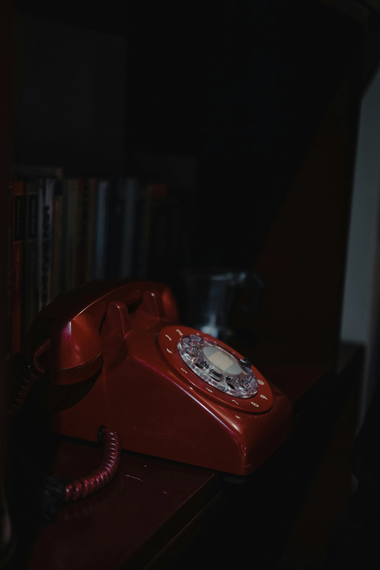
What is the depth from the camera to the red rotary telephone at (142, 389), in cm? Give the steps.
Edges: (25, 345), (291, 407)
True span parallel to the image plane: about 30.6 cm
Apparent span = sqrt((291 - 25)^2 + (407 - 345)^2) = 273 px
Focal length: about 500 px
Distance = focal length * true span / apparent span = 500 * 30.6 / 273 = 56.0 cm
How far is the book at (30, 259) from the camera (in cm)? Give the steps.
Edges: (31, 181), (28, 329)
True span parallel to the image plane: about 22.4 cm
Apparent span = sqrt((31 - 28)^2 + (329 - 181)^2) = 148 px
Distance = focal length * true span / apparent span = 500 * 22.4 / 148 = 75.7 cm
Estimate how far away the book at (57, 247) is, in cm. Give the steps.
Edges: (58, 180), (55, 297)
True span parallel to the image plane: about 19.0 cm
Apparent span = sqrt((58 - 55)^2 + (297 - 180)^2) = 117 px
Distance = focal length * true span / apparent span = 500 * 19.0 / 117 = 81.2 cm
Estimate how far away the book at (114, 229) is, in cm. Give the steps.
Edges: (116, 178), (112, 279)
True span parallel to the image plane: about 18.8 cm
Apparent span = sqrt((116 - 112)^2 + (279 - 178)^2) = 101 px
Distance = focal length * true span / apparent span = 500 * 18.8 / 101 = 93.1 cm
